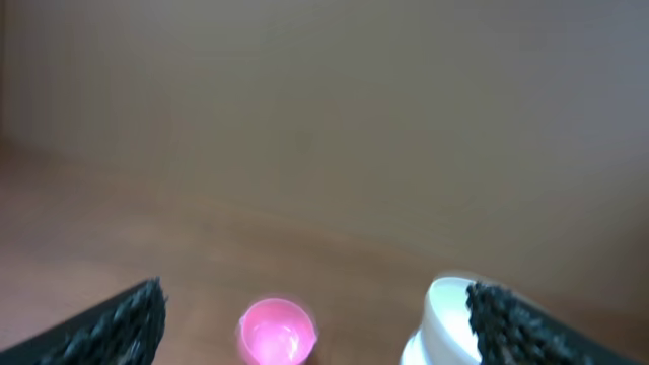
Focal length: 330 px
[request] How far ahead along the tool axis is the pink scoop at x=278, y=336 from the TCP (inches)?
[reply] 6.7 inches
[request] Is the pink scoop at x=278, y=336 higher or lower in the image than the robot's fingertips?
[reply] lower
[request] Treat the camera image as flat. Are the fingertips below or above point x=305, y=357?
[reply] above
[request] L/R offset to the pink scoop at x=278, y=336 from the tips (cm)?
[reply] 5.1 centimetres left
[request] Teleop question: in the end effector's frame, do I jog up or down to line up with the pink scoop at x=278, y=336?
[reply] down
